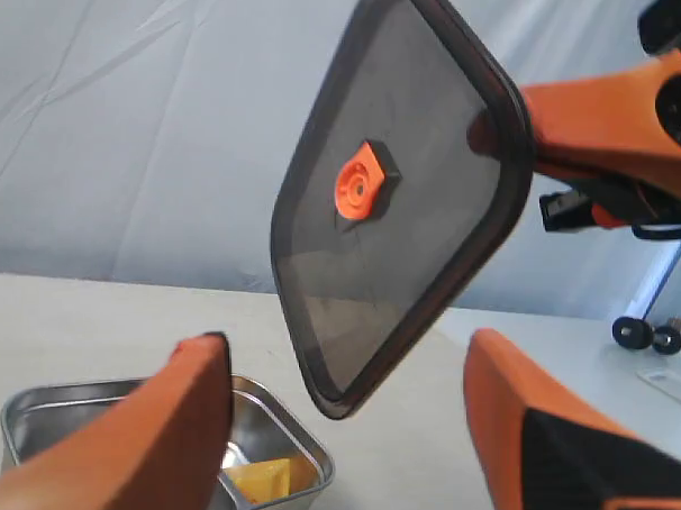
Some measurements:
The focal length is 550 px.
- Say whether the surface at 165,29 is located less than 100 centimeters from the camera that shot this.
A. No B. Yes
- B.
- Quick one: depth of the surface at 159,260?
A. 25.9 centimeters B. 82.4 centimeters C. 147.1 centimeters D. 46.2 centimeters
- B.
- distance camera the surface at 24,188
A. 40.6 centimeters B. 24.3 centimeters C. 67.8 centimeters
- C.
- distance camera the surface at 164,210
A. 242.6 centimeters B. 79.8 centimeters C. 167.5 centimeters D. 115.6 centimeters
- B.
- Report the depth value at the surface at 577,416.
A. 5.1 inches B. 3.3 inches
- B.
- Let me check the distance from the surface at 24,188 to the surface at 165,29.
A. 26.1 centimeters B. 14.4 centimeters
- A.
